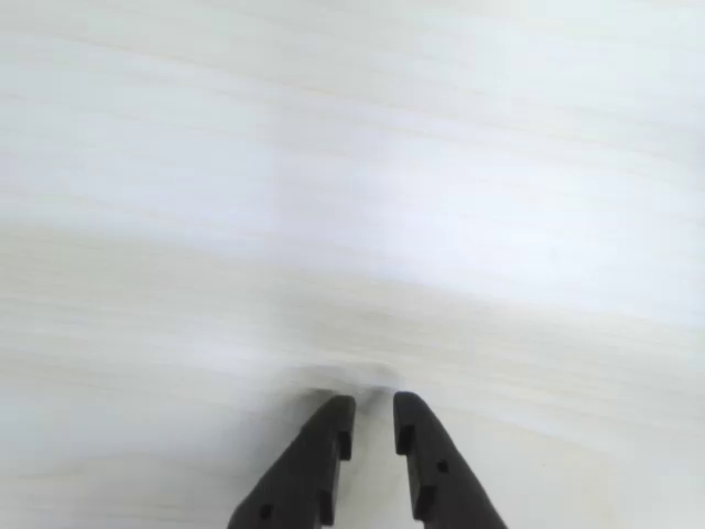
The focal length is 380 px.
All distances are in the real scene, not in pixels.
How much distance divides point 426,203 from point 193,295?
3.13 inches

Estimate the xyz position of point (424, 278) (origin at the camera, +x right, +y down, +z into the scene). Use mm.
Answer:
(33, -4, 122)

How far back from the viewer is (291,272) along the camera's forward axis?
120 mm

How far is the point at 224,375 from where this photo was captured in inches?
4.72

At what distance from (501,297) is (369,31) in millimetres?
94

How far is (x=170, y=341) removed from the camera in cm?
11.9

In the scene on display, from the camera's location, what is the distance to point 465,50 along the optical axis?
12.2 centimetres

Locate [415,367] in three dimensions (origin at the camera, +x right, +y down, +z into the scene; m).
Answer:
(0.030, 0.025, 0.122)

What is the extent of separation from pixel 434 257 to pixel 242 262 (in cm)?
6.1

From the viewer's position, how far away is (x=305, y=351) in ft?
0.396

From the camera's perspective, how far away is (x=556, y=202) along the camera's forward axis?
123 millimetres

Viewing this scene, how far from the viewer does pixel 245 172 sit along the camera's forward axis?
0.120 metres

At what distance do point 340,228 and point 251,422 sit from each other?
67 millimetres

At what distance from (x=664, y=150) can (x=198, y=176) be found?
6.00 inches

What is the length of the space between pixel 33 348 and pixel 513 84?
172 mm

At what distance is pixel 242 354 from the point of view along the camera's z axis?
0.394ft

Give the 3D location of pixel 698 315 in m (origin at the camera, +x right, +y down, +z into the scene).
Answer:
(0.125, 0.009, 0.125)

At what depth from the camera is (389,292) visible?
0.122 metres
